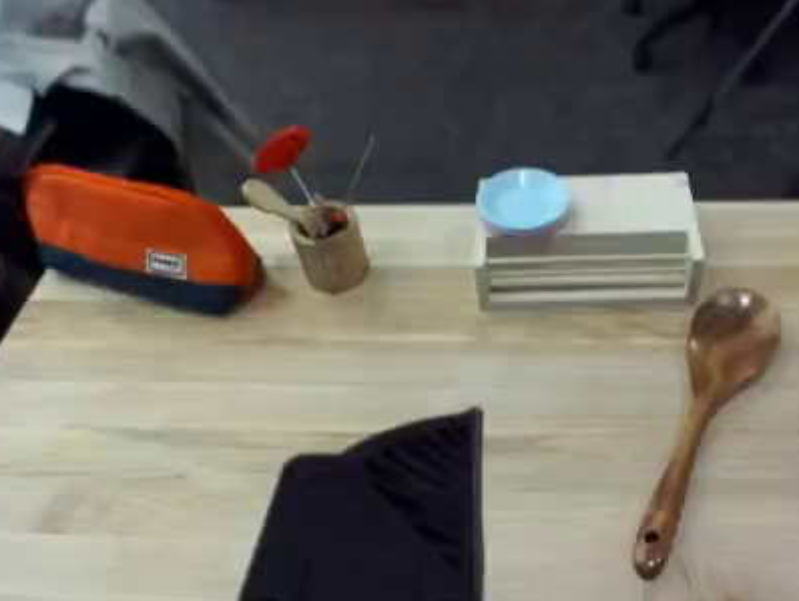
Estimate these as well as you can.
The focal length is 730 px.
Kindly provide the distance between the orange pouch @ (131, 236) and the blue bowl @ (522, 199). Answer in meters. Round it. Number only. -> 0.34
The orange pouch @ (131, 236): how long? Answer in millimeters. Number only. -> 232
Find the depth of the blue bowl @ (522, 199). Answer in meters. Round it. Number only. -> 0.61
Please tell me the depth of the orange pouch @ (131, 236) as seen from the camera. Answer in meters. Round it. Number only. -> 0.63
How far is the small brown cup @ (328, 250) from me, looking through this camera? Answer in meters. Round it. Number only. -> 0.63
